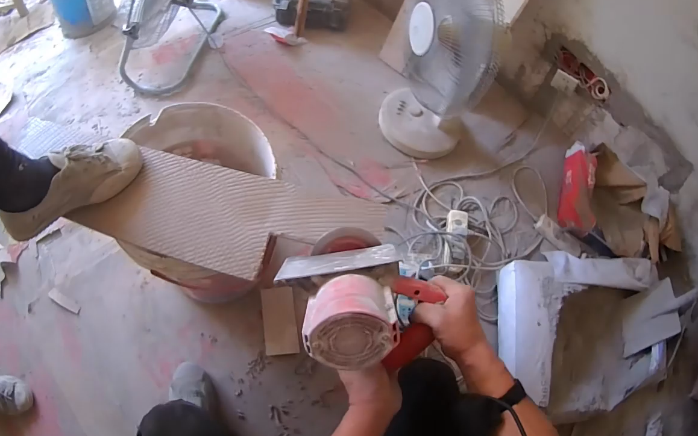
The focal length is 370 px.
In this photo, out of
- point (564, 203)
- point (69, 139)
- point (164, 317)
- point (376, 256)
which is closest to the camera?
point (376, 256)

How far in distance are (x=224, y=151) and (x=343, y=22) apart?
76.7 centimetres

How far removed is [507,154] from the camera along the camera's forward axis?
114.5 cm

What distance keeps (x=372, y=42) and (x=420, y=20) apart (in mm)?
498

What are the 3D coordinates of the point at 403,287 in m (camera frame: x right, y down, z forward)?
(0.066, 0.085, 0.443)

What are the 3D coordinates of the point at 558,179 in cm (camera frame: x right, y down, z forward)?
(69.7, -10.1, 109.0)

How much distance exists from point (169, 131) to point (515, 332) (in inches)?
33.67

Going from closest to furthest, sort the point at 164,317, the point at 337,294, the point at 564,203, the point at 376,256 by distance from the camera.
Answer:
the point at 337,294, the point at 376,256, the point at 164,317, the point at 564,203

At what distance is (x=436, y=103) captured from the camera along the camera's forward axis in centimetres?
98.8

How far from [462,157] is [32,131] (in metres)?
1.112

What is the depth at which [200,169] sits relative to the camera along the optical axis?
0.534 metres

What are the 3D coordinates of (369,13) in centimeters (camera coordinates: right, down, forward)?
(9.4, -79.3, 129.3)

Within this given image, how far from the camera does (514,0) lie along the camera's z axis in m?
0.882

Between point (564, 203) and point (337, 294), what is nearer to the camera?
point (337, 294)

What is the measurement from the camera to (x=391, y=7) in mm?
1307

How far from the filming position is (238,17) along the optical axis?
1.181m

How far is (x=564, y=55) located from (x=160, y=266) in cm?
125.6

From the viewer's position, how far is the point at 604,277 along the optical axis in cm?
84.3

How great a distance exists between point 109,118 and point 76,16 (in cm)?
51.9

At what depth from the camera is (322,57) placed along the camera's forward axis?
1182mm

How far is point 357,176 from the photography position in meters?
1.001

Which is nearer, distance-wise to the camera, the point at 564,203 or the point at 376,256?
the point at 376,256
